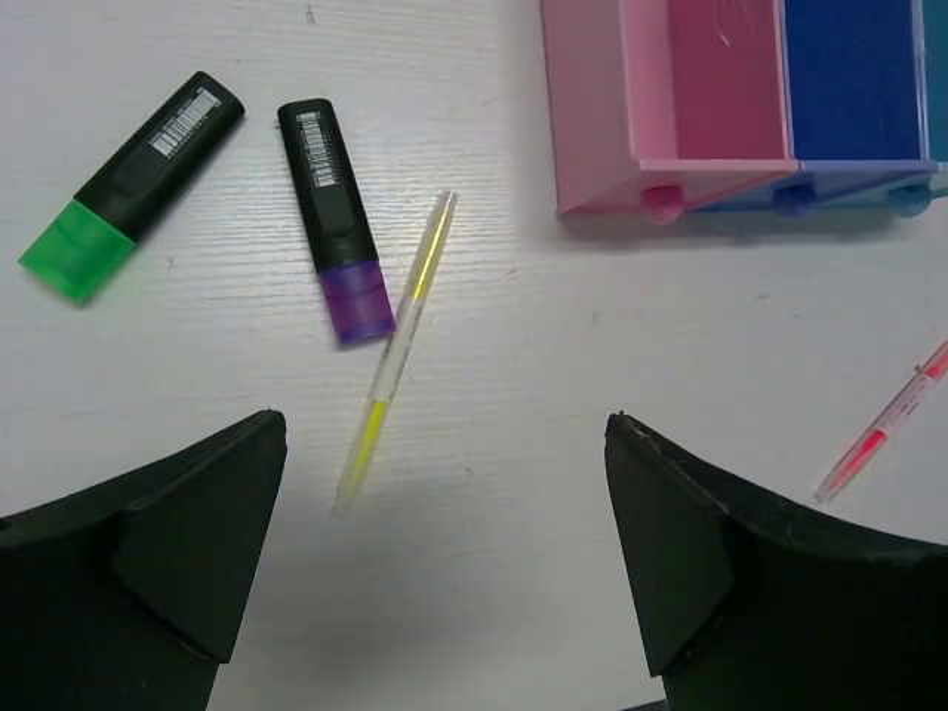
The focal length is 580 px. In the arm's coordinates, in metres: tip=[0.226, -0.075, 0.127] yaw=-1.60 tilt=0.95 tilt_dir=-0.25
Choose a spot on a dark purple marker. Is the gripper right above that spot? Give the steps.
Dark purple marker: pixel (323, 178)
Where the gripper would land: (377, 405)
Error right in the image ~ -0.026 m
Error up in the image ~ 0.096 m
Image right, in the arm's axes = (cos(yaw), sin(yaw)) = (cos(-1.60), sin(-1.60)) = (-0.029, -1.000)
Image up, in the arm's axes = (-sin(yaw), cos(yaw)) = (1.000, -0.029)
Move = error right * image right + error up * image up = -0.026 * (-0.029, -1.000) + 0.096 * (1.000, -0.029) = (0.097, 0.023) m
New position = tip + move = (0.226, -0.075) + (0.097, 0.023) = (0.323, -0.052) m
Distance to move = sqrt(0.097**2 + 0.023**2) = 0.100 m
Lined up (within 0.02 m)? 0.100 >= 0.02, so no
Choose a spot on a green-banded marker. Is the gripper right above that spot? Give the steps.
Green-banded marker: pixel (94, 236)
Where the gripper would land: (377, 405)
Error right in the image ~ -0.111 m
Error up in the image ~ 0.067 m
Image right, in the arm's axes = (cos(yaw), sin(yaw)) = (cos(-1.60), sin(-1.60)) = (-0.029, -1.000)
Image up, in the arm's axes = (-sin(yaw), cos(yaw)) = (1.000, -0.029)
Move = error right * image right + error up * image up = -0.111 * (-0.029, -1.000) + 0.067 * (1.000, -0.029) = (0.070, 0.109) m
New position = tip + move = (0.226, -0.075) + (0.070, 0.109) = (0.296, 0.034) m
Distance to move = sqrt(0.070**2 + 0.109**2) = 0.130 m
Lined up (within 0.02 m)? 0.130 >= 0.02, so no
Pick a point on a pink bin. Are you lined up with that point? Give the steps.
Pink bin: pixel (670, 111)
Where the gripper would land: (377, 405)
Error right in the image ~ 0.149 m
Error up in the image ~ 0.151 m
Image right, in the arm's axes = (cos(yaw), sin(yaw)) = (cos(-1.60), sin(-1.60)) = (-0.029, -1.000)
Image up, in the arm's axes = (-sin(yaw), cos(yaw)) = (1.000, -0.029)
Move = error right * image right + error up * image up = 0.149 * (-0.029, -1.000) + 0.151 * (1.000, -0.029) = (0.147, -0.153) m
New position = tip + move = (0.226, -0.075) + (0.147, -0.153) = (0.373, -0.228) m
Distance to move = sqrt(0.147**2 + (-0.153)**2) = 0.212 m
Lined up (within 0.02 m)? 0.212 >= 0.02, so no
